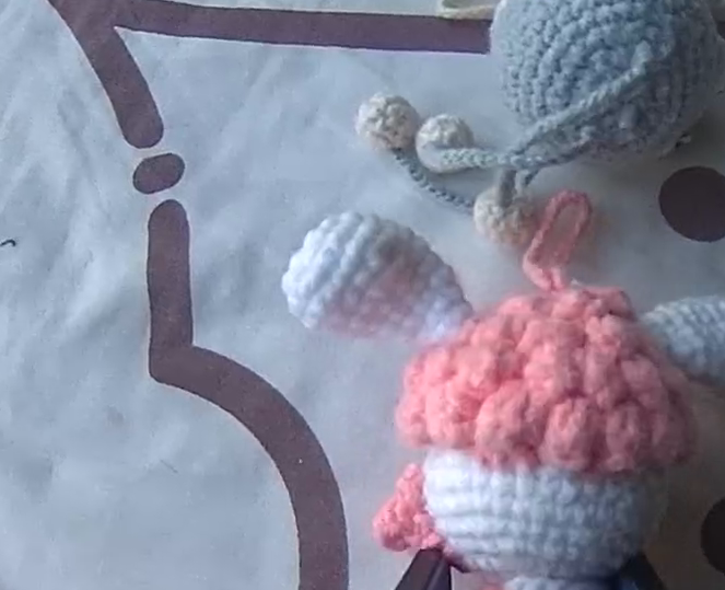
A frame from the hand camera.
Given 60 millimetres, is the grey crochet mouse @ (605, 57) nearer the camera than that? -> No
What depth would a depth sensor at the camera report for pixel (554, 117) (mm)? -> 161 millimetres
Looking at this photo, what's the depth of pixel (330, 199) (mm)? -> 213 millimetres
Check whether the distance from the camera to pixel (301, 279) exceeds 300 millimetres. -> No
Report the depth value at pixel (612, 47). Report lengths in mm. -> 158 millimetres
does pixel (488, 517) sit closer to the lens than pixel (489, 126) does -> Yes
